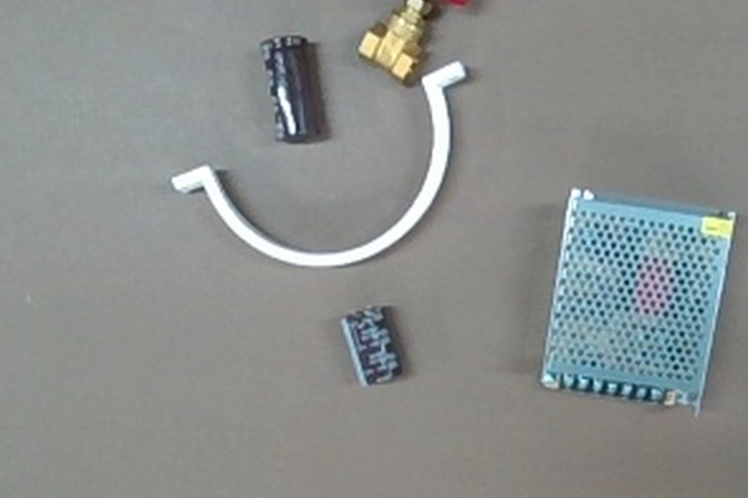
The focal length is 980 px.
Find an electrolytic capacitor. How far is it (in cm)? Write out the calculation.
Pixel: (291, 59)
Edge pixels: (284, 35), (303, 140)
Apparent size = √((303 - 284)² + (140 - 35)²) = 107 px
True size ≈ 6.4 cm
Distance = focal length · true size / apparent size = 980 · 6.4 / 107 = 58.6 cm
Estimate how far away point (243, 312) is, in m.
0.659
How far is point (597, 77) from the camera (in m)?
0.623
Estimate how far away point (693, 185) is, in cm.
63.1
